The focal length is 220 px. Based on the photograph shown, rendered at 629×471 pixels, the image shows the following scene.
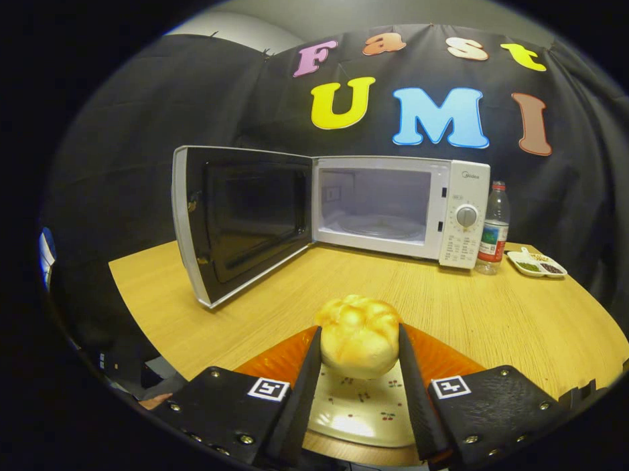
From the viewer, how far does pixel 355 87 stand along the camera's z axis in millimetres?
703

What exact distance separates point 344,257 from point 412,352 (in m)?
0.392

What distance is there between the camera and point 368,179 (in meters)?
0.668

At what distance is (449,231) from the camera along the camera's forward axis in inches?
14.21

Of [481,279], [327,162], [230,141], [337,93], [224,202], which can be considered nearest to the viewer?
[224,202]

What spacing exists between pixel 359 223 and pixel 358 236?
10.4 centimetres

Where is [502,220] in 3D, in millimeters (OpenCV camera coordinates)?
(357, -38, 309)

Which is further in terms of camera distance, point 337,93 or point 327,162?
point 337,93

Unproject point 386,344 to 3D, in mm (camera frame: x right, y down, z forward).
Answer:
(38, 72, 106)

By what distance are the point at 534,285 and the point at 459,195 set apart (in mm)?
265

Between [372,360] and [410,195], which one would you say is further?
[410,195]

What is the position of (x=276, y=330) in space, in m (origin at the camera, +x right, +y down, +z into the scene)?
(-0.053, 0.133, 0.249)

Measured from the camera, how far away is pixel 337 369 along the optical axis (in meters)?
0.108

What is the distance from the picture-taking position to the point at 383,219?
640mm

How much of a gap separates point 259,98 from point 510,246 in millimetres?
1414

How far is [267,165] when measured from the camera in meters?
0.342

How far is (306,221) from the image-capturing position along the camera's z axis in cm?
52.2

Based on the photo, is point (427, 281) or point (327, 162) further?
point (327, 162)

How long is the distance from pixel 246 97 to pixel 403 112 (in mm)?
910

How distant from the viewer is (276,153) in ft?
1.135

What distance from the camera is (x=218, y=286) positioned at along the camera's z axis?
28.5 cm

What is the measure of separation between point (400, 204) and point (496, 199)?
338 millimetres

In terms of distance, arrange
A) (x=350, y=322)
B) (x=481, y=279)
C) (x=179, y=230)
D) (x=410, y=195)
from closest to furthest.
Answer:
(x=350, y=322) < (x=179, y=230) < (x=481, y=279) < (x=410, y=195)
